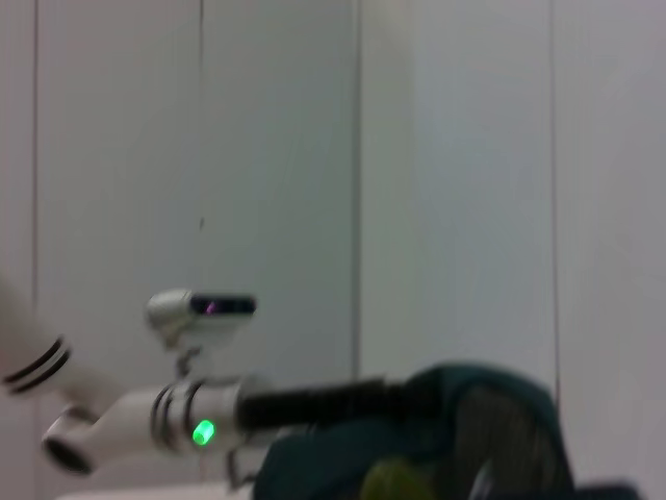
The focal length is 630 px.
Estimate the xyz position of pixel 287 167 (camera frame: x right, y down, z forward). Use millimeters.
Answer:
(-120, -198, 1448)

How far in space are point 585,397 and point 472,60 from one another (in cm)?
48.0

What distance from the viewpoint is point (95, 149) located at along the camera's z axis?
139.2cm

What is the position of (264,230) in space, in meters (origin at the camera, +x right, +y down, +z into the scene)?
(-0.171, -0.051, 1.433)

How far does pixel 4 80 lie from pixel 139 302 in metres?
0.559

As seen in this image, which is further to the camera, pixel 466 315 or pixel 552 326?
pixel 466 315

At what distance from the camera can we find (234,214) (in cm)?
142.6

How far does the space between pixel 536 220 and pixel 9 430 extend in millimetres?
1191

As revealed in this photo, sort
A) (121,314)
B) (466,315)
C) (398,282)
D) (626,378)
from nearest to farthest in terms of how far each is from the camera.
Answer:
(626,378)
(466,315)
(398,282)
(121,314)

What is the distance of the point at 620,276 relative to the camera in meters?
0.610

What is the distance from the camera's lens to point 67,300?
1371 millimetres

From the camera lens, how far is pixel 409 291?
3.586ft

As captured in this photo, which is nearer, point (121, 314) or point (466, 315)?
point (466, 315)

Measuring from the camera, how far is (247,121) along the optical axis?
56.81 inches

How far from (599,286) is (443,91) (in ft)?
1.468

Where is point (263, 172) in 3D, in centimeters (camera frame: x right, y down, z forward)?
(-17.4, -18.5, 144.0)

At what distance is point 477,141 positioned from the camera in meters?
0.873

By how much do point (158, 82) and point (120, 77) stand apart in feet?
0.271

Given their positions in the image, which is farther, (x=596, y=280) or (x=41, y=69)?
(x=41, y=69)

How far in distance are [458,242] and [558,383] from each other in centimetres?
28.0

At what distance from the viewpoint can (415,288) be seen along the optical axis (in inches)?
42.04

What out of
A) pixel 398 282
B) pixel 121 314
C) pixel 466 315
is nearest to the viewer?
pixel 466 315

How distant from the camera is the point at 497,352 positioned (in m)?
0.820
